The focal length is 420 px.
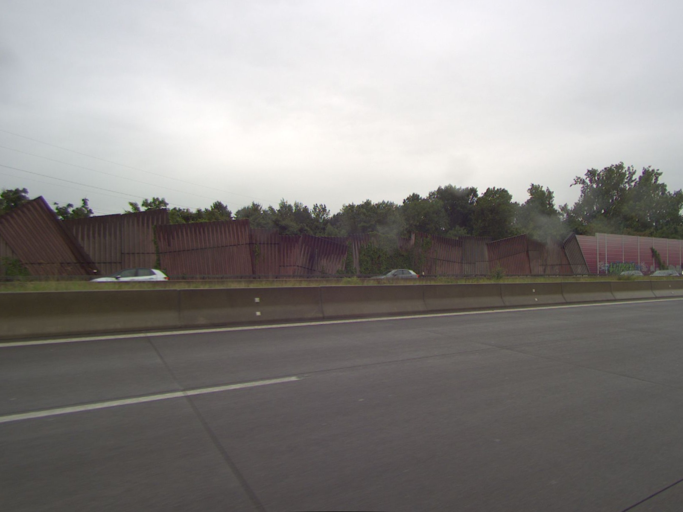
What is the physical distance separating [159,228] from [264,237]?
24.8ft

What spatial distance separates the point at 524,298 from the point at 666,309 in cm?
417

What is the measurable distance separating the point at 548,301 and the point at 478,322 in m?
7.02

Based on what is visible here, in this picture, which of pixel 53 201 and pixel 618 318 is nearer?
pixel 618 318

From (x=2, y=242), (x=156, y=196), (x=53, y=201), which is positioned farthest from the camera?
(x=156, y=196)

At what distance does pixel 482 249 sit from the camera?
45.1m

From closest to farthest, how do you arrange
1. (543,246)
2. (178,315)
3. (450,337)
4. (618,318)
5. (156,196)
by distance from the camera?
(450,337) → (178,315) → (618,318) → (156,196) → (543,246)

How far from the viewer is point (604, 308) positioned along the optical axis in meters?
13.7

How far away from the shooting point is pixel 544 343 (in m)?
7.66

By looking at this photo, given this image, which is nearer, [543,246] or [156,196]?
[156,196]

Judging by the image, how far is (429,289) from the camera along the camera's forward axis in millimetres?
12961

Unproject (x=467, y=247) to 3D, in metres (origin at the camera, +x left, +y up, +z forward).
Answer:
(-13.13, 0.82, 43.93)

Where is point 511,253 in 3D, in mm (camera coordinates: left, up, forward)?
(-19213, 277, 47429)

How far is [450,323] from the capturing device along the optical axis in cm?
982

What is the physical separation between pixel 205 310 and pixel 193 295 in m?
0.41

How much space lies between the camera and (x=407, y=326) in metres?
9.40

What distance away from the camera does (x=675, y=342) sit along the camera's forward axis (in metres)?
7.93

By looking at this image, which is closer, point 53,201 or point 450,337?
point 450,337

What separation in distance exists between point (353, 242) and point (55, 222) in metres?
21.5

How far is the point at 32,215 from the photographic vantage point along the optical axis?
25.1 m

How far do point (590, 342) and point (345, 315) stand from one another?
564 centimetres

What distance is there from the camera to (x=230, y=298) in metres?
9.82

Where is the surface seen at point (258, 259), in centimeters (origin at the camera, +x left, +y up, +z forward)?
(642, -25, 3223)
